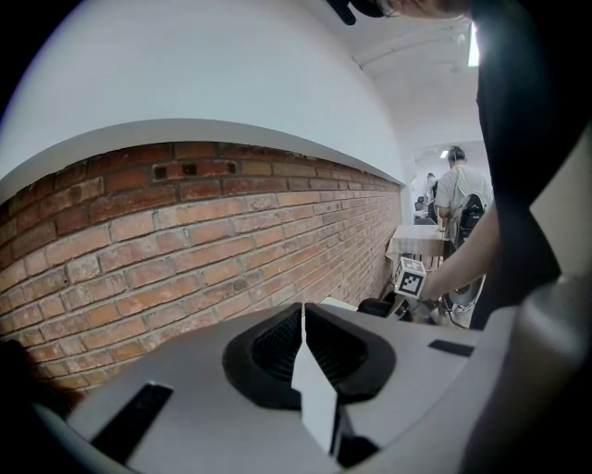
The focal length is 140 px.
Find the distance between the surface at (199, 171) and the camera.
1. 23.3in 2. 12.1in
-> 2. 12.1in
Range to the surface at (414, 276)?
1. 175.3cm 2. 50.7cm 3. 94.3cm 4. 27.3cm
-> 4. 27.3cm
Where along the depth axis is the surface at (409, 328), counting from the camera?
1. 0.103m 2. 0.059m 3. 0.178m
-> 2. 0.059m
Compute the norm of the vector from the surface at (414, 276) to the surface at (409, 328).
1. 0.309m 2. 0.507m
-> 1. 0.309m
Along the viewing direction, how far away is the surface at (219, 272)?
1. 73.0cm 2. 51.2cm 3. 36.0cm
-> 3. 36.0cm
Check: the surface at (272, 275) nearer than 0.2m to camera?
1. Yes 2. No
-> 2. No
